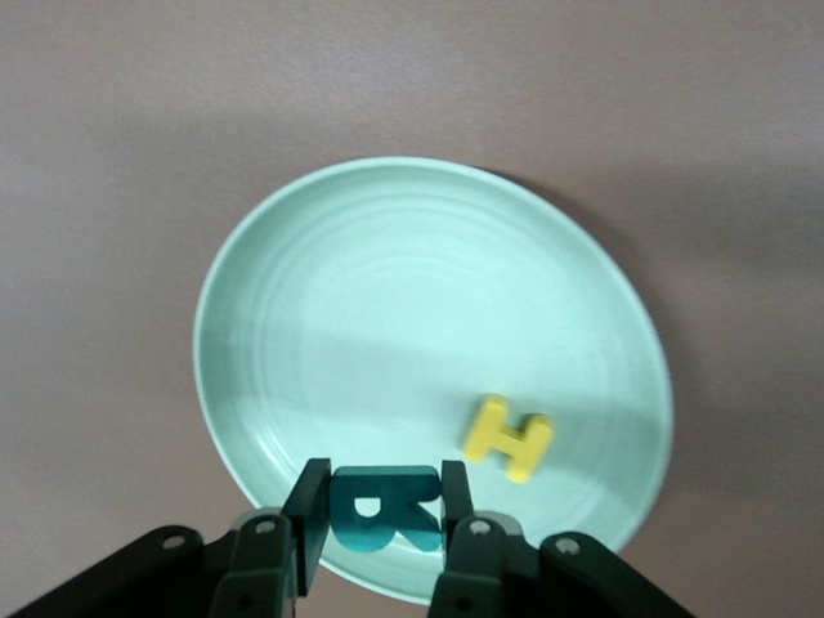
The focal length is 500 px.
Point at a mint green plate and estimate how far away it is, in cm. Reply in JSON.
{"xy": [393, 290], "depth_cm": 21.3}
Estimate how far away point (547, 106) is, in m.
0.179
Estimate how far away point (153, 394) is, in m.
0.280
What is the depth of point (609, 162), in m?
0.179
